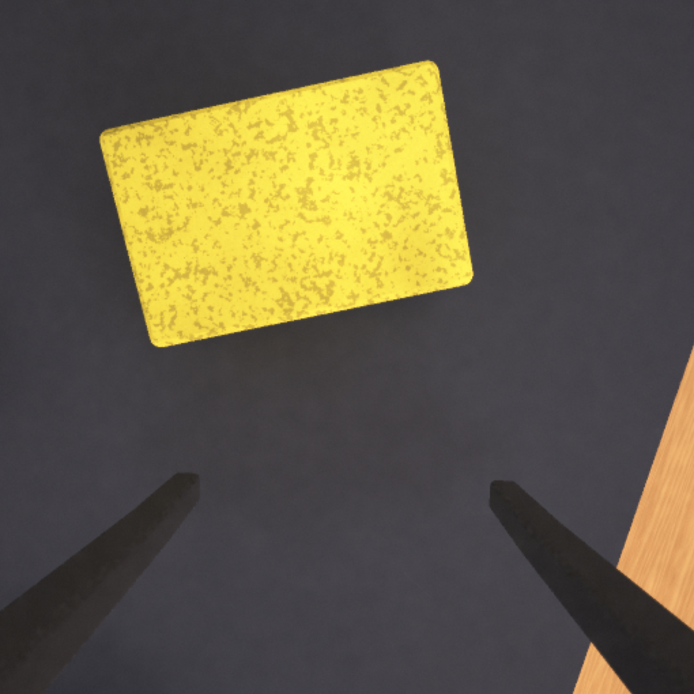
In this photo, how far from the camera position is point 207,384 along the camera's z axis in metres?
0.182

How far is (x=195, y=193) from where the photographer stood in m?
0.134

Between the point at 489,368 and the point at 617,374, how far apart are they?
2.03 inches

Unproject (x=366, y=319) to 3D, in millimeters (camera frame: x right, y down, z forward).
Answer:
(8, -11, 180)

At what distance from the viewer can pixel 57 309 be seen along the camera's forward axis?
177 millimetres

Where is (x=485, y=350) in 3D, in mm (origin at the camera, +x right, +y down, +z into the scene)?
(55, 1, 183)

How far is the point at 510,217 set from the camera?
176 mm

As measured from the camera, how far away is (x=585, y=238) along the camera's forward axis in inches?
7.02

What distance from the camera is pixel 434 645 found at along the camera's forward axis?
19.9 cm

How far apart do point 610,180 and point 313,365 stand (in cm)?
13.4

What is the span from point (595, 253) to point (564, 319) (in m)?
0.028

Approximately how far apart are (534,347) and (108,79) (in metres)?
0.191

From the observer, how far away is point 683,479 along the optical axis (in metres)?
0.962

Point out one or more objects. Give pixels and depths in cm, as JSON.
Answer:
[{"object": "sponge", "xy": [290, 204], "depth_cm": 13.5}]

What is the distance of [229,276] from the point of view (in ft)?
0.449

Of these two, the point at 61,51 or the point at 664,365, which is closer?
the point at 61,51
